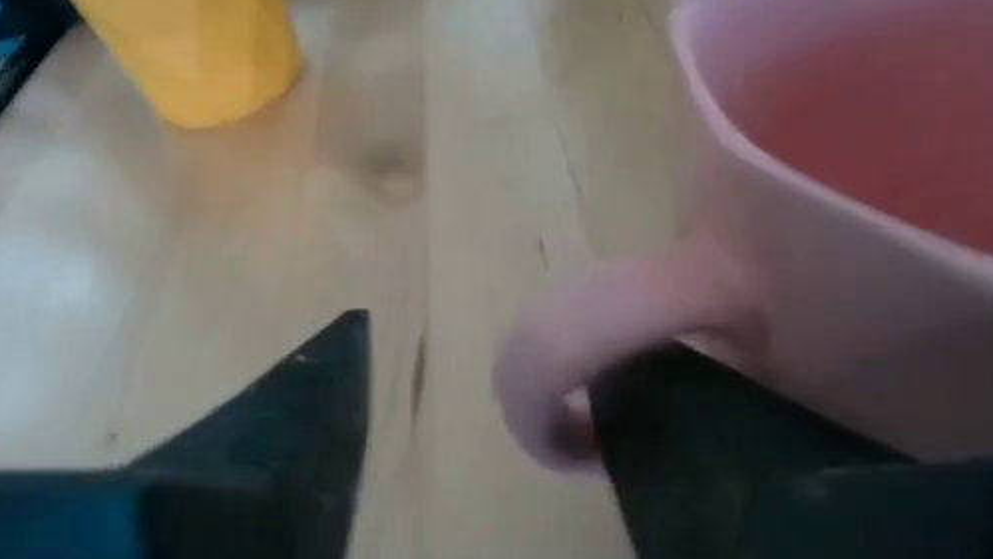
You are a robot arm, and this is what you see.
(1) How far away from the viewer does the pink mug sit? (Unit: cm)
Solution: Approximately 6.4 cm
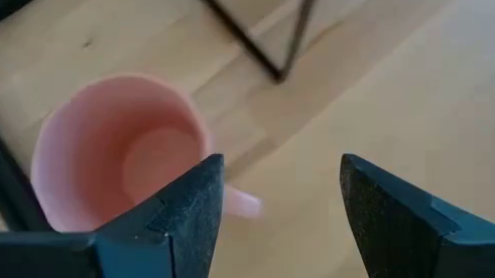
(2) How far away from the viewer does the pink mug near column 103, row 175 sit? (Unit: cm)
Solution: Approximately 22.3 cm
